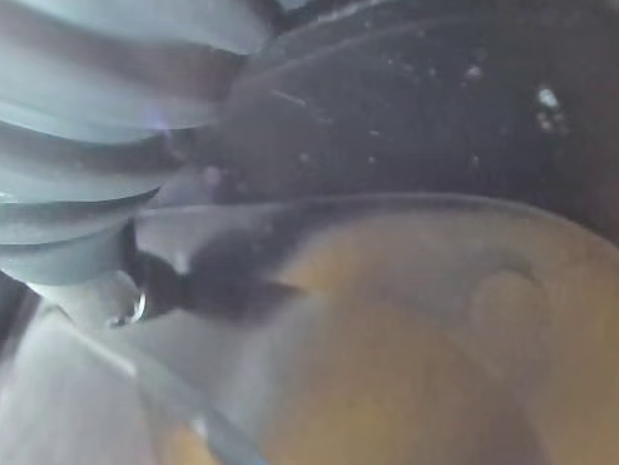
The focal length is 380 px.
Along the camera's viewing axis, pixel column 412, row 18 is 0.073 m out.
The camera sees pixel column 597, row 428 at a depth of 0.064 m.
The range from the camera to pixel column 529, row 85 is 0.135 m.
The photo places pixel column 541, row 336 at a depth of 0.073 m.
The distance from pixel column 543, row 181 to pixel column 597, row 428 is 0.044 m.
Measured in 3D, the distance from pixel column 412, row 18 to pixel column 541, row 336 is 0.063 m.
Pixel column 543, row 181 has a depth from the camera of 0.077 m.
